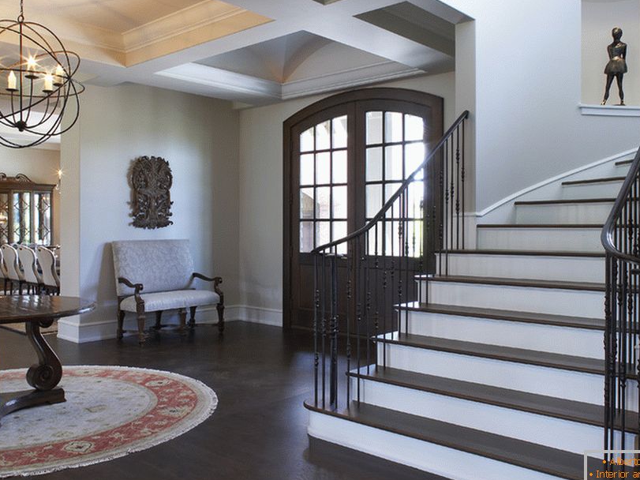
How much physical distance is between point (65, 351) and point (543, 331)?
15.0 ft

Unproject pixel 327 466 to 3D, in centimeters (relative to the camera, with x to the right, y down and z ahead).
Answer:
(4, 118, 327)

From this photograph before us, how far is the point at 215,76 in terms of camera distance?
266 inches

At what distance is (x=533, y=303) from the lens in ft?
12.8

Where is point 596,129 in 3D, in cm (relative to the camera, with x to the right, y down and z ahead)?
(257, -103, 580)

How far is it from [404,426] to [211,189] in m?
5.16

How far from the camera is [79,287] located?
6682 millimetres

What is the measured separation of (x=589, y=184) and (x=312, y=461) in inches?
135

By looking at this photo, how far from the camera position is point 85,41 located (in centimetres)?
558

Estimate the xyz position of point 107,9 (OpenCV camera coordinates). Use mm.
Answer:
(-1751, -1904, 5161)

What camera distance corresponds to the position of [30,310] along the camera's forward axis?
3977 mm

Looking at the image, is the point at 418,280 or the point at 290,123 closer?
the point at 418,280

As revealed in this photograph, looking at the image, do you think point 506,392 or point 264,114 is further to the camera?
point 264,114

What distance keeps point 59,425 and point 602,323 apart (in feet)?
10.8

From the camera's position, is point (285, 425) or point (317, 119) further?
point (317, 119)

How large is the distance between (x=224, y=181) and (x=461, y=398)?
535 cm

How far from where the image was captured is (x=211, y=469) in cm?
323

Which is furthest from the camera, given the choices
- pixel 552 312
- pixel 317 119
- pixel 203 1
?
pixel 317 119

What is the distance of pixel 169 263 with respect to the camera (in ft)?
23.7

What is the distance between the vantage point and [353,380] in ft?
13.3

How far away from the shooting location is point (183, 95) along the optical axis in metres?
7.59

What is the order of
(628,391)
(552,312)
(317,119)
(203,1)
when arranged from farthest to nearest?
(317,119), (203,1), (552,312), (628,391)

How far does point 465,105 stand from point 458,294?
5.15 feet
